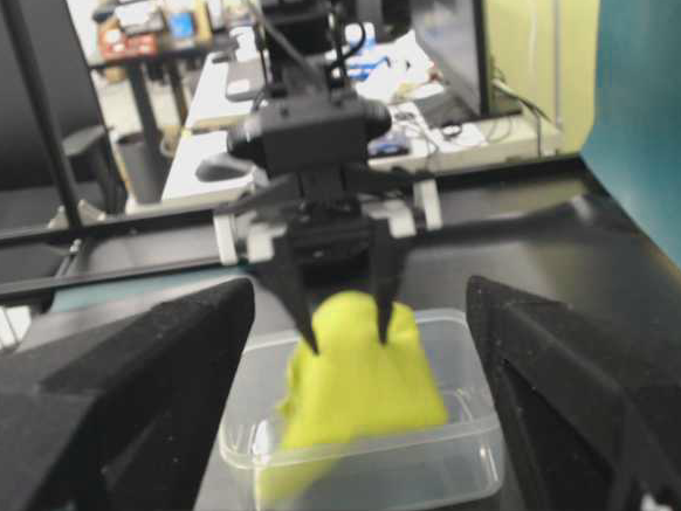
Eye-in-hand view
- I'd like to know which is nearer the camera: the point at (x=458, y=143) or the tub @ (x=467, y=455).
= tub @ (x=467, y=455)
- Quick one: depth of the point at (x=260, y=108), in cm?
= 48.0
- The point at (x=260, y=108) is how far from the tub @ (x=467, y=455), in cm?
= 25.8
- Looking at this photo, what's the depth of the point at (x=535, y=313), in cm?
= 11.9
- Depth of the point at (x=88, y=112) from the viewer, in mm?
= 1679
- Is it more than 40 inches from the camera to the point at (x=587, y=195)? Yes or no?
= no
